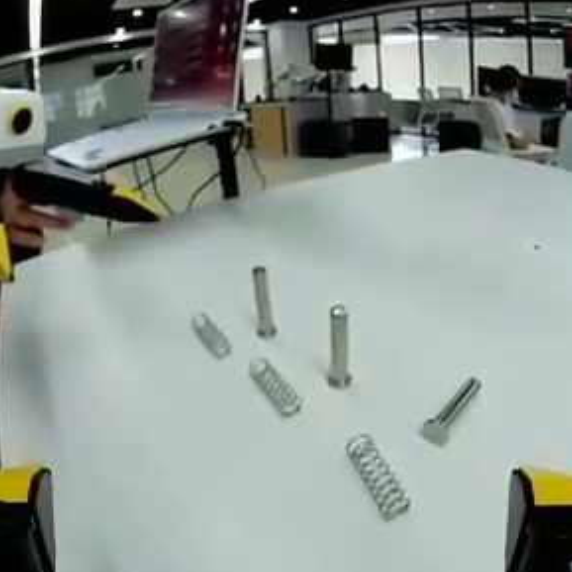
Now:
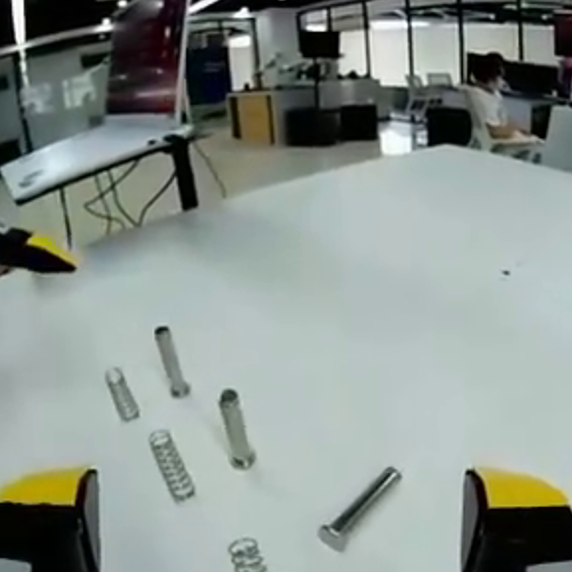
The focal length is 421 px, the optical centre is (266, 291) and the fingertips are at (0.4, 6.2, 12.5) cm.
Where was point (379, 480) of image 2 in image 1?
[465, 387]
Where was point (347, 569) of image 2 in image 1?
[448, 461]
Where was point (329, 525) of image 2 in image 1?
[434, 419]
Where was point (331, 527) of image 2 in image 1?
[436, 420]
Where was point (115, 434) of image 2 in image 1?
[208, 369]
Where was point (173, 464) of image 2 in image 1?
[277, 385]
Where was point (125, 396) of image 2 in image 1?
[215, 337]
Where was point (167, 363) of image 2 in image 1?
[260, 304]
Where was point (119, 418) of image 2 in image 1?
[211, 355]
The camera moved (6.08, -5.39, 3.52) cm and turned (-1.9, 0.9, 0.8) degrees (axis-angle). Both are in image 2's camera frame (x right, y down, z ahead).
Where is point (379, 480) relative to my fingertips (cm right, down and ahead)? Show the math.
Same point in image 1: (465, 387)
Lens distortion: too large to triangulate
Depth ≈ 21.5 cm
Right of the camera ≈ 6.4 cm
Down from the camera ≈ 10.7 cm
Offset = (right, down, depth) − fingertips = (6.4, 10.7, 21.5) − (0.4, 6.2, 12.5) = (6.0, 4.5, 9.0) cm
Between the fingers? no
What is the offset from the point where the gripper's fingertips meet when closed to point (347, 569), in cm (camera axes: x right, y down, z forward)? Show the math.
Same point in image 1: (448, 461)
Lens distortion: too large to triangulate
Depth ≈ 17.6 cm
Right of the camera ≈ 4.1 cm
Down from the camera ≈ 14.0 cm
Offset = (right, down, depth) − fingertips = (4.1, 14.0, 17.6) − (0.4, 6.2, 12.5) = (3.7, 7.8, 5.1) cm
Between the fingers? no
